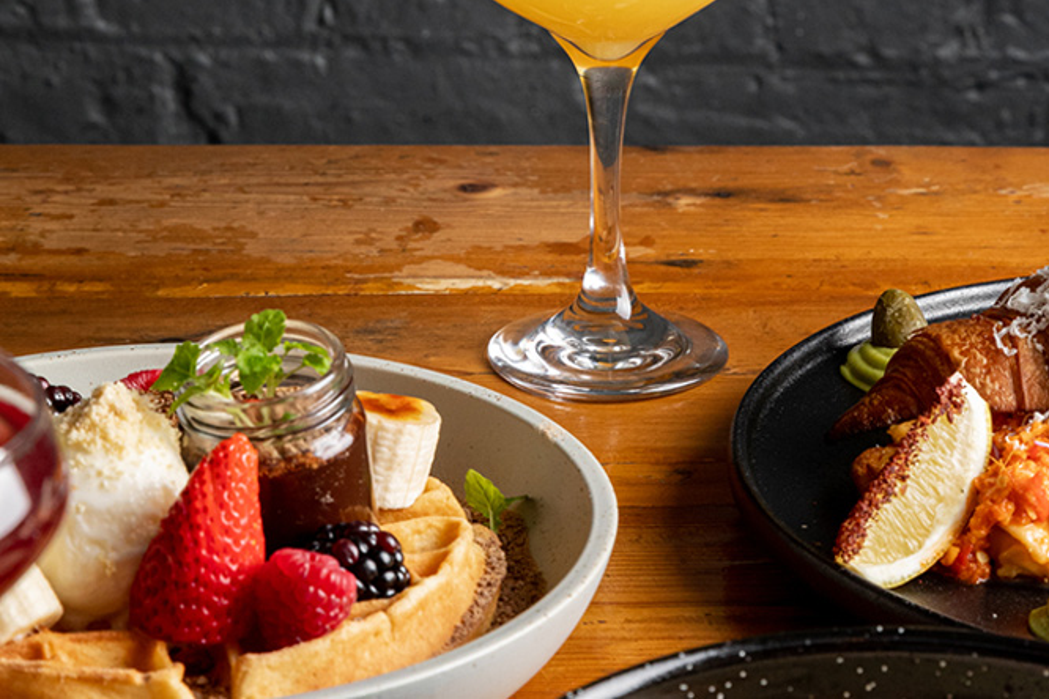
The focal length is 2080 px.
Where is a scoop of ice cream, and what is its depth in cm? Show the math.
Position in the image: (109, 499)
Endpoints: (81, 625), (134, 392)
Size in pixels = sqrt((134 - 81)^2 + (625 - 392)^2) = 239 px
Actual size ≈ 5.1 cm
Distance from the camera = focal length * actual size / size in pixels = 2080 * 5.1 / 239 = 44.4 cm
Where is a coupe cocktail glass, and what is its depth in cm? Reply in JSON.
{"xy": [605, 36], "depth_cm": 61.7}
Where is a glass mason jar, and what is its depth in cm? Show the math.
Position in the image: (292, 436)
Endpoints: (226, 328), (344, 521)
Size in pixels = sqrt((344 - 226)^2 + (521 - 328)^2) = 226 px
Actual size ≈ 4.9 cm
Distance from the camera = focal length * actual size / size in pixels = 2080 * 4.9 / 226 = 45.1 cm
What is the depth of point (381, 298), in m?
0.658
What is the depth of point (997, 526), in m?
0.478
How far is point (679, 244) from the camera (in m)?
0.717
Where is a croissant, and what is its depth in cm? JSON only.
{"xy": [986, 369], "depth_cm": 54.7}
